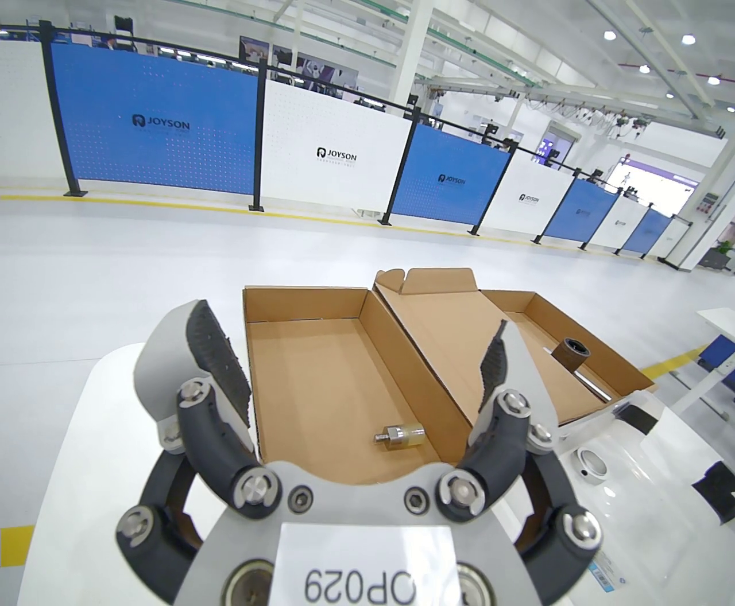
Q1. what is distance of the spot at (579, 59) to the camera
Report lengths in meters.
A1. approx. 4.391 m

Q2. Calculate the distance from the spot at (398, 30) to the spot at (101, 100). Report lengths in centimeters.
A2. approx. 354.6 cm

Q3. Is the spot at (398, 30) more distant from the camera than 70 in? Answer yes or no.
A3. yes

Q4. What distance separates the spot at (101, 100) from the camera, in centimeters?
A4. approx. 175.4 cm

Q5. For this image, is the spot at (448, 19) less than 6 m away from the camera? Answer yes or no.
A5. yes

